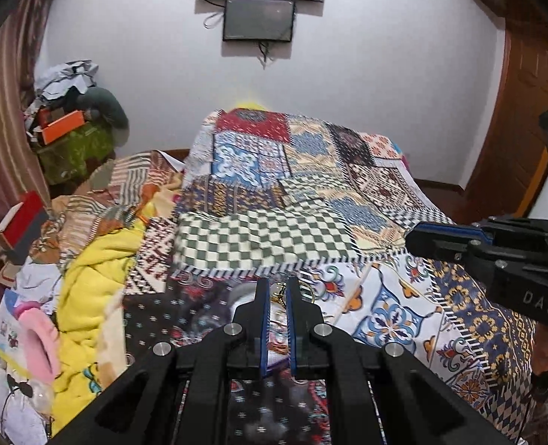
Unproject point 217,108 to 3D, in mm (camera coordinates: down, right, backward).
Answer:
(-728, -364, -1311)

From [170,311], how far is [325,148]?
633 millimetres

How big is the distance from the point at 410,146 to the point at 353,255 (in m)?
1.718

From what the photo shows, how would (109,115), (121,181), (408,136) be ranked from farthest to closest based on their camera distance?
(408,136) > (109,115) > (121,181)

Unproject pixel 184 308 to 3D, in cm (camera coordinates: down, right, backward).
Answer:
(9.5, -9.9, -22.8)

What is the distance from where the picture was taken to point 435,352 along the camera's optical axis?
20.1cm

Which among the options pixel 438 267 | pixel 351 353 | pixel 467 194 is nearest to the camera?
pixel 351 353

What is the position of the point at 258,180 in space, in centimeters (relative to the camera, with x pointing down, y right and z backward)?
(-10.5, -3.9, -57.5)

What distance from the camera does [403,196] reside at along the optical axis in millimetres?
609

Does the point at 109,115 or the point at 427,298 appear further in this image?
the point at 109,115

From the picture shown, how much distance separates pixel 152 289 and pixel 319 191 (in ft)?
1.215

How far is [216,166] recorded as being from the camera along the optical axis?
0.537 m

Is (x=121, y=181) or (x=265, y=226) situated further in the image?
(x=121, y=181)

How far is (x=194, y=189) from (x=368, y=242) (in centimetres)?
37.8

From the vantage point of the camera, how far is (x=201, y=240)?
0.305 m

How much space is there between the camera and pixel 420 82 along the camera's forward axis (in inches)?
46.51

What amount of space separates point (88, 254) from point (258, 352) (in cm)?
40.5

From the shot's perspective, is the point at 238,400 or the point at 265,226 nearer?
the point at 238,400

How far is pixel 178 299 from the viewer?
9.35 inches

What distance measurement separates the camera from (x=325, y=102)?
132.8 centimetres

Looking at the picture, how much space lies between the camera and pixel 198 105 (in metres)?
1.280

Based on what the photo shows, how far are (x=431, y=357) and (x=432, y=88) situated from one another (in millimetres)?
1832

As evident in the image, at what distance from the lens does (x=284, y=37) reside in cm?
98.2
